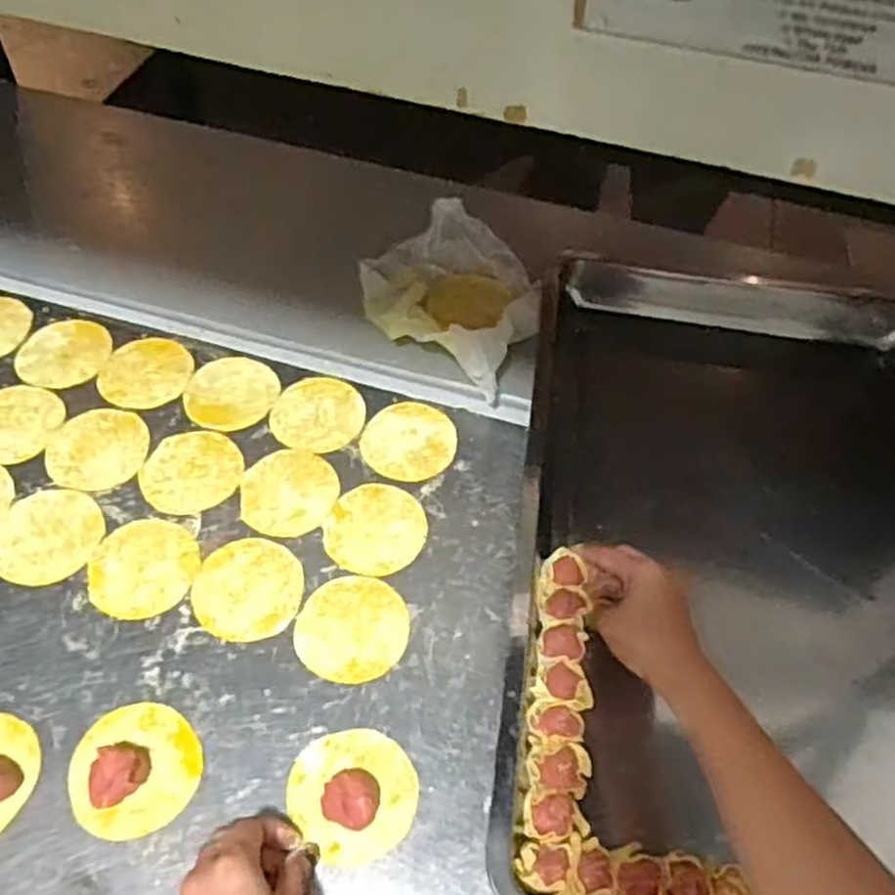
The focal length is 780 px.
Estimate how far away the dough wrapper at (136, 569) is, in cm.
60.7
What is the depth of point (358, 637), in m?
0.59
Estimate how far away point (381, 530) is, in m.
0.64
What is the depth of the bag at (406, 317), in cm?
77.1
